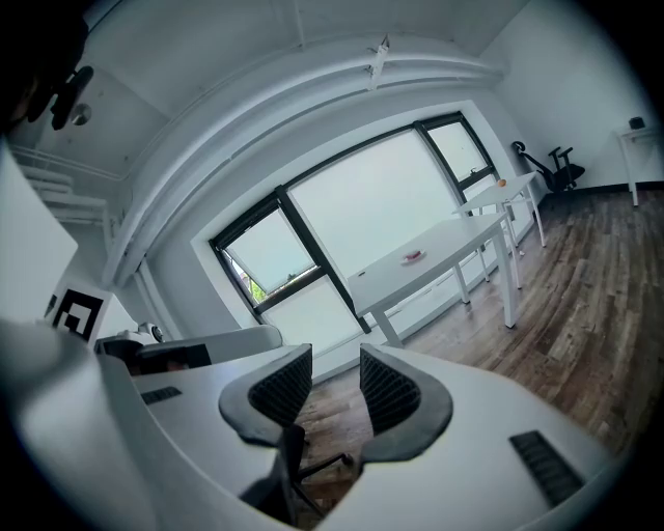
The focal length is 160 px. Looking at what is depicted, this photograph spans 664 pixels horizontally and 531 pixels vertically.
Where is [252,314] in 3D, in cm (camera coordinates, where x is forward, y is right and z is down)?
(139.9, -80.0, 48.8)

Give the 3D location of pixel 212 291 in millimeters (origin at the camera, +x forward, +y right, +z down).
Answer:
(1114, -1026, 226)

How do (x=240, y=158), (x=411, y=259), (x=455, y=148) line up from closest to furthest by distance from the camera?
(x=411, y=259)
(x=240, y=158)
(x=455, y=148)

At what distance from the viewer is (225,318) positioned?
1.15 m

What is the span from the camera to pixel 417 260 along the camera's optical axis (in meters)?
0.68

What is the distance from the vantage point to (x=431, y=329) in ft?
3.66

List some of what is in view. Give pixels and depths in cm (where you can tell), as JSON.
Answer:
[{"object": "plate", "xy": [415, 254], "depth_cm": 72.9}, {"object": "large window", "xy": [374, 208]}]

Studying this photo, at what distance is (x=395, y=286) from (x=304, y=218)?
3.386 ft

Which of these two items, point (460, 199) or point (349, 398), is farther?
point (460, 199)

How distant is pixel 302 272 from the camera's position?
1556 millimetres

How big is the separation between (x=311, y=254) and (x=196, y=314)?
123.3 cm

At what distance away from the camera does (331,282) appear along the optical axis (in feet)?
4.76

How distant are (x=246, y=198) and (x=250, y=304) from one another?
984 mm

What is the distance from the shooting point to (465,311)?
1024mm

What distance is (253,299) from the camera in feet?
4.78

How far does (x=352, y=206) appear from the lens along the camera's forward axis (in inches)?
53.42

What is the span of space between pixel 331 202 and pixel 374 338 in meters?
1.30

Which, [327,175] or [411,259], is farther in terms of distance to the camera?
[327,175]
